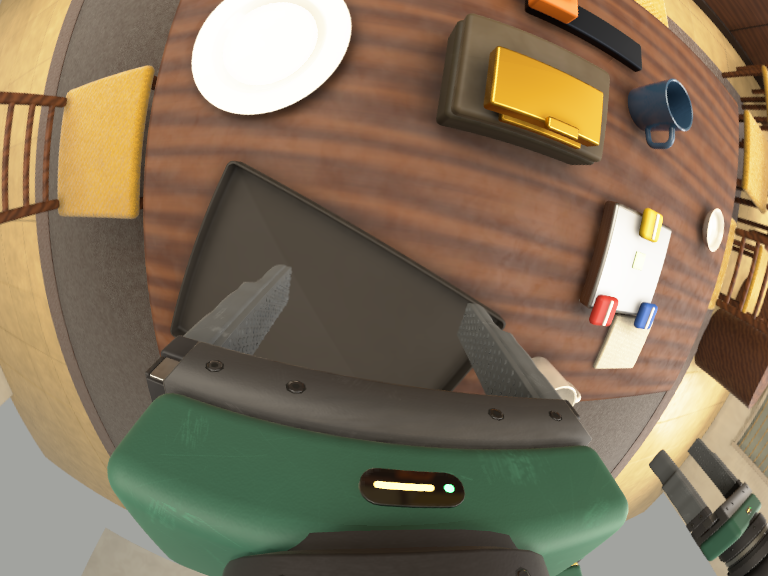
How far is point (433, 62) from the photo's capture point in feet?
1.05

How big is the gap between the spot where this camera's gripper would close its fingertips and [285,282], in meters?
0.06

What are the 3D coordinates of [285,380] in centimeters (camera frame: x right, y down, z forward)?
(-2.3, 2.2, 6.6)

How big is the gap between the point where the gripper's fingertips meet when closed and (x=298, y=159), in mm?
271

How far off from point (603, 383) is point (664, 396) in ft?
7.33

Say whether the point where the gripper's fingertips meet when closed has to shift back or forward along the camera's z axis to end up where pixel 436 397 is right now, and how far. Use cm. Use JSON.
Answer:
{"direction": "back", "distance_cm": 11.3}

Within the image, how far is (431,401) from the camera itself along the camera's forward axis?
7.1 cm

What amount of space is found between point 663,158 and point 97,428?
3478 mm

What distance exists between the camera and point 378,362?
46.2 centimetres

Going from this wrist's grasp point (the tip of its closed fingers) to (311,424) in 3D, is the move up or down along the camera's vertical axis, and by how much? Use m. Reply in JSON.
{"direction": "down", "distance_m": 0.018}

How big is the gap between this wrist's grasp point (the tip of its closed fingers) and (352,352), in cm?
28.6

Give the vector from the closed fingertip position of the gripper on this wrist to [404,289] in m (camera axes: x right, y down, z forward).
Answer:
(0.032, -0.007, 0.237)

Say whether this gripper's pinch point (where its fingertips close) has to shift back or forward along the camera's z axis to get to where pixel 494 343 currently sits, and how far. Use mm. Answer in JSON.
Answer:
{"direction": "back", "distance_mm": 45}

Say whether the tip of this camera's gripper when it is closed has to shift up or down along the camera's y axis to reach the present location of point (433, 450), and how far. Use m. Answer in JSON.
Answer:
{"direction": "down", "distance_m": 0.024}

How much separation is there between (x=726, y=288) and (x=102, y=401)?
4991mm

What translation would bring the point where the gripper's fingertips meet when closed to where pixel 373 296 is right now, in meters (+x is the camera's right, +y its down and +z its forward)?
(-0.011, 0.003, 0.239)

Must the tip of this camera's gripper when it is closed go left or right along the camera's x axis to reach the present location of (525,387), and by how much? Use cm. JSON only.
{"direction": "right", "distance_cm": 5.9}

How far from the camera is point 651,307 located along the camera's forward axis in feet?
1.32

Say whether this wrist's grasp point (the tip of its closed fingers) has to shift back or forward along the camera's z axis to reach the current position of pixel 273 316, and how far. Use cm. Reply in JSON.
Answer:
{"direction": "back", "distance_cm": 3.5}

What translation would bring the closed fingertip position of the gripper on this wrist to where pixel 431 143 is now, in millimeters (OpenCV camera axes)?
(65, -197, 174)
